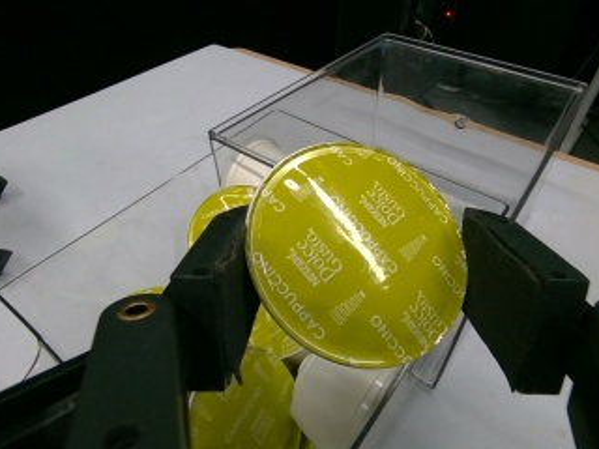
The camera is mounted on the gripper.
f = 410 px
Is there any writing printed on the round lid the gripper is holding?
Yes, the lid has white writing printed on it.

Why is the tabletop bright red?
It isn't red; it's white or pale grey.

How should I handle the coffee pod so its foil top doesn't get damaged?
Hold it gently by the rim.

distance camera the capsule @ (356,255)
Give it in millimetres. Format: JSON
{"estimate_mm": 92}

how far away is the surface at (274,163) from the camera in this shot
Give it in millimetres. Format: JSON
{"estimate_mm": 197}

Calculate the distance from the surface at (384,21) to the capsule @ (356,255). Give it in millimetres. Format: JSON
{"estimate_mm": 1520}

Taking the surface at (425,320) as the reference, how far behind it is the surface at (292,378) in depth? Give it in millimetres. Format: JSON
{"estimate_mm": 72}

